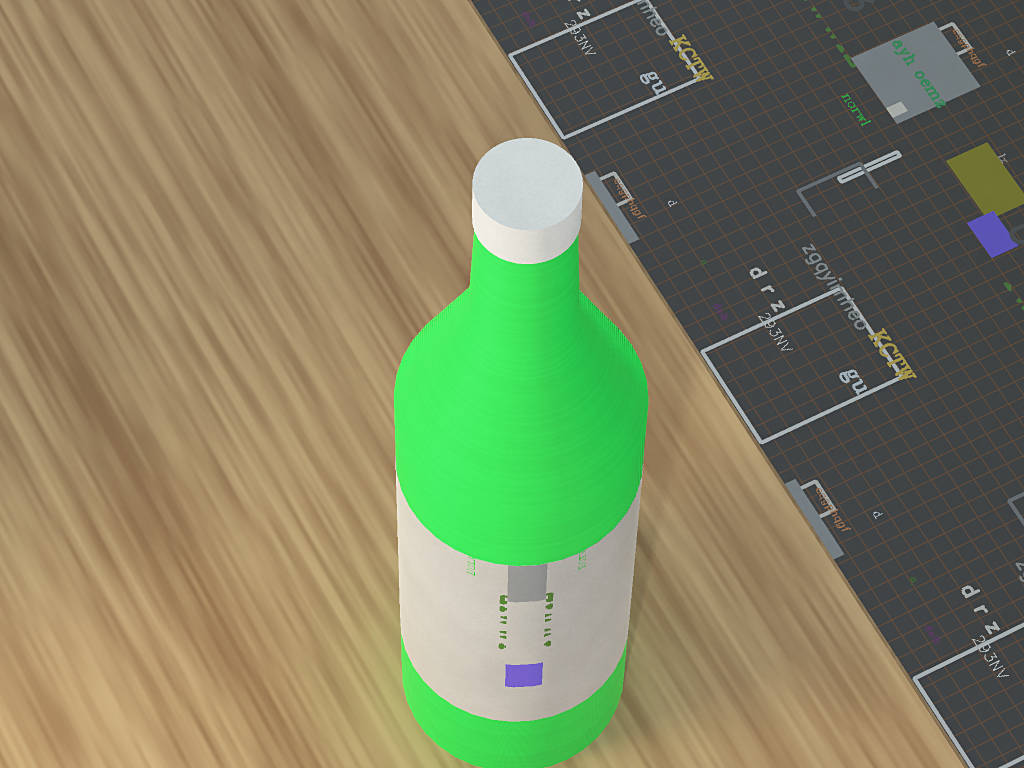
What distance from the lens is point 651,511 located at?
128.4cm

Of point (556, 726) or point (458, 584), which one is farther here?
point (556, 726)

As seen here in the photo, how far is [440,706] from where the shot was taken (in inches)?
47.62

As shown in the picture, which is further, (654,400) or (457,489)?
(654,400)

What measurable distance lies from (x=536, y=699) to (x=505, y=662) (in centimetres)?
3.0

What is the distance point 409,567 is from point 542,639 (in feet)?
0.156

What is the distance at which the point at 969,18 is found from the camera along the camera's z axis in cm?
235.9

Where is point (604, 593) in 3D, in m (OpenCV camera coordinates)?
(0.029, 0.065, 1.144)

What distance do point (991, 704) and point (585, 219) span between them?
0.843 metres

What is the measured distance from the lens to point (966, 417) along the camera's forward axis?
2.209m

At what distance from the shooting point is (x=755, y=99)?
2.324 m

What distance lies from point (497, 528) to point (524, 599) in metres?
0.046

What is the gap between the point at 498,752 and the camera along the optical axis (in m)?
1.221

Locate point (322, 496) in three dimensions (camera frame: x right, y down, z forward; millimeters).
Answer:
(-66, 39, 1286)

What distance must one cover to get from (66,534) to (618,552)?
23.8 centimetres

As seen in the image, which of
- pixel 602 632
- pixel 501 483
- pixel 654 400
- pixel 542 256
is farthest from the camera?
pixel 654 400

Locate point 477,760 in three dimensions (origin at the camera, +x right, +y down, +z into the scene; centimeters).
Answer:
(-1.2, 12.6, 123.0)

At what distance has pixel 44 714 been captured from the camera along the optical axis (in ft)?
4.074

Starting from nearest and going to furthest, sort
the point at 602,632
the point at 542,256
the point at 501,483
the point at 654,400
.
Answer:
the point at 542,256 → the point at 501,483 → the point at 602,632 → the point at 654,400

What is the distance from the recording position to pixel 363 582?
1269 mm

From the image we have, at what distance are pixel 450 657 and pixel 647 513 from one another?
13.7 cm

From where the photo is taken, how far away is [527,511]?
3.524 ft

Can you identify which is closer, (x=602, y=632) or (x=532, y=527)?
(x=532, y=527)
